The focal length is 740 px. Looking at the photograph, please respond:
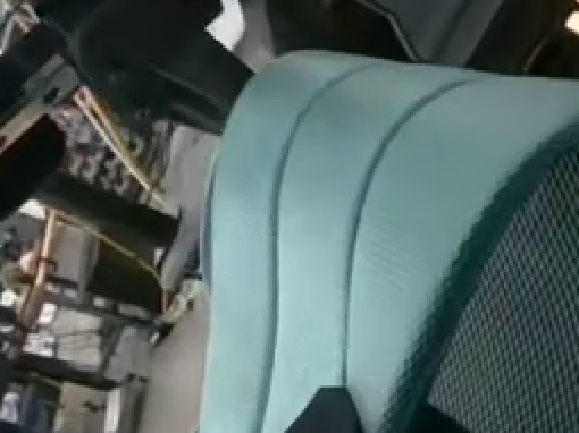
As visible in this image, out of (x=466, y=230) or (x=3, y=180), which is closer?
(x=466, y=230)

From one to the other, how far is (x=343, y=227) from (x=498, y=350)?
0.034 metres

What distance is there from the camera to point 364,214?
105 millimetres

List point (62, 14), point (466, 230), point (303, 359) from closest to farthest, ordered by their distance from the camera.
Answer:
point (466, 230) < point (303, 359) < point (62, 14)

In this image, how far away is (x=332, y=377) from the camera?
0.105m

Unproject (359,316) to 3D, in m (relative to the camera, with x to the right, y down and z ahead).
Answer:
(0.010, 0.014, 0.100)

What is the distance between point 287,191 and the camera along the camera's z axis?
0.129m

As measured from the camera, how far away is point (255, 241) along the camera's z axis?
13.7 centimetres

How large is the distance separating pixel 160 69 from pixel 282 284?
8.9 cm

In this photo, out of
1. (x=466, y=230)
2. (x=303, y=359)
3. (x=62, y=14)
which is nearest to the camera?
(x=466, y=230)

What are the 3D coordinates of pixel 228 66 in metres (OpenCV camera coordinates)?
(-0.016, -0.039, 0.200)

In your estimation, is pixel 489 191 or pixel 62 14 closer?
pixel 489 191

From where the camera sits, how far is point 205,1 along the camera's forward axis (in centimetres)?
19.8

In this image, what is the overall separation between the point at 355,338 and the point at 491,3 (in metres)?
0.383

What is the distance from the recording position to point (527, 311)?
116 millimetres

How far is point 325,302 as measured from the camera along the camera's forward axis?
111 mm

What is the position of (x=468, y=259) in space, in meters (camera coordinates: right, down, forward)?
(0.021, 0.005, 0.084)

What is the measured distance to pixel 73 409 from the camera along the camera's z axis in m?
3.748

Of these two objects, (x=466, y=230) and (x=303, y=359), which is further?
(x=303, y=359)

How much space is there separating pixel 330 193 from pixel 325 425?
0.040 m

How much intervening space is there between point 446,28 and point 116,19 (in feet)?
1.008

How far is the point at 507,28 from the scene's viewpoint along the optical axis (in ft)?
1.448
